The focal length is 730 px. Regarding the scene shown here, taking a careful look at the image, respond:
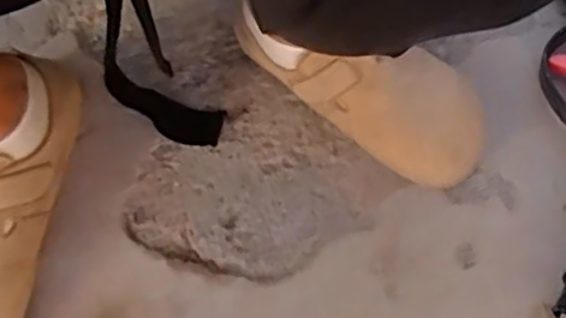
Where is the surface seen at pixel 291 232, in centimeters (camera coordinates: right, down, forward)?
(0.7, 5.7, 57.9)

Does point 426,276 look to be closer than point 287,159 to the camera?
Yes

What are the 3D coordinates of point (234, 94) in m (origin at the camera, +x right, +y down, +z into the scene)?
(-0.041, -0.057, 0.645)

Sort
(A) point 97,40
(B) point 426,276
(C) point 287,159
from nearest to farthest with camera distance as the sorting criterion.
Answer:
(B) point 426,276
(C) point 287,159
(A) point 97,40

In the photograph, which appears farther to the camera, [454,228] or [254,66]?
[254,66]

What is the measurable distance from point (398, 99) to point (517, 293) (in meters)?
0.172

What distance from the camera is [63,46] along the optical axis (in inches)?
27.07

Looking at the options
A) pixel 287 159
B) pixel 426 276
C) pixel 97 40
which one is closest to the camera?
pixel 426 276

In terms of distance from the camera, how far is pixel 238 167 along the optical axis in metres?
0.610

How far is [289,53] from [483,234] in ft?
0.673

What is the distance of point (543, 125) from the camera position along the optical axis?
598 mm

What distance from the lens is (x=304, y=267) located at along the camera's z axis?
0.564 m

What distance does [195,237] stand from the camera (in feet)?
1.923

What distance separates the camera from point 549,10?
636 millimetres

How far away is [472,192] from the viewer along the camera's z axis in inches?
22.53

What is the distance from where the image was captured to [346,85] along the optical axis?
56.1cm

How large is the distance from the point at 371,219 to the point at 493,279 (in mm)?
103

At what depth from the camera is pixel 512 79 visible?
2.026 feet

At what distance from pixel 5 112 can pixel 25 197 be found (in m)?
0.065

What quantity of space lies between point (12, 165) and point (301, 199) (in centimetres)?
21.0

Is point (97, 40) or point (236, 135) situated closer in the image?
point (236, 135)

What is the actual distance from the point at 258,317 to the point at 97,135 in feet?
0.691

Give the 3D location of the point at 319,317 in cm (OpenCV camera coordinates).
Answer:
(2.7, 11.6, 54.6)
